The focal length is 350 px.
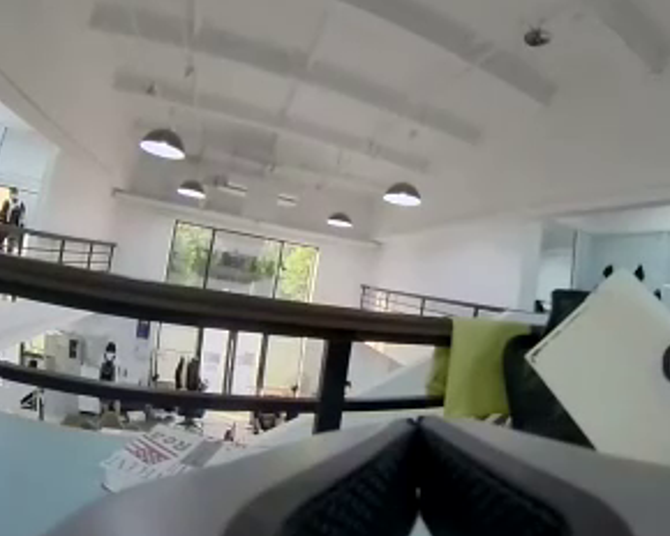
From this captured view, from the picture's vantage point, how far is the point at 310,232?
6618 mm

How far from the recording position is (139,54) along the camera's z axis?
3.968 metres

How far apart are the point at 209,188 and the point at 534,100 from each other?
5.557 m

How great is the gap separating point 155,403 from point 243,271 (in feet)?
19.702

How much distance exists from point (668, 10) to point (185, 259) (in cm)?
750.9

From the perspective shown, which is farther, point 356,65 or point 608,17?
point 356,65

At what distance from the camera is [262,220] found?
258.12 inches

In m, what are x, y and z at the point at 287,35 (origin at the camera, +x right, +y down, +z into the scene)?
(-0.637, -2.676, 3.633)

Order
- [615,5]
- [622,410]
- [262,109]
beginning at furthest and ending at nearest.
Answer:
[262,109] → [615,5] → [622,410]

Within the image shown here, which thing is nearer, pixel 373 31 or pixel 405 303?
pixel 373 31

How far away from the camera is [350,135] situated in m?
5.423

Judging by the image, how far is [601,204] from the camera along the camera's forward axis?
2.899 metres

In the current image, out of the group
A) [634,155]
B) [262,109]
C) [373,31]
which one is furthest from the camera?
[262,109]

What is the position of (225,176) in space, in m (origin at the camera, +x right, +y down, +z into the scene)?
(-2.055, -1.660, 6.353)

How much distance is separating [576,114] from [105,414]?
7.902 meters

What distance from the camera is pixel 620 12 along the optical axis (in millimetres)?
1901

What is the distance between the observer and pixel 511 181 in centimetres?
412.6

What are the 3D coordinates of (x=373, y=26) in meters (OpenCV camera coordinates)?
(0.318, -2.554, 3.215)

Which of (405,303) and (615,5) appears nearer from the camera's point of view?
(615,5)

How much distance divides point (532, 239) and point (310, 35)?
3.739 meters

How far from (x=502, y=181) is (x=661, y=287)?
2.828 metres

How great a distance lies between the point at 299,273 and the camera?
663.0cm

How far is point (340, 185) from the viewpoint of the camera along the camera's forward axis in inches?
257.87
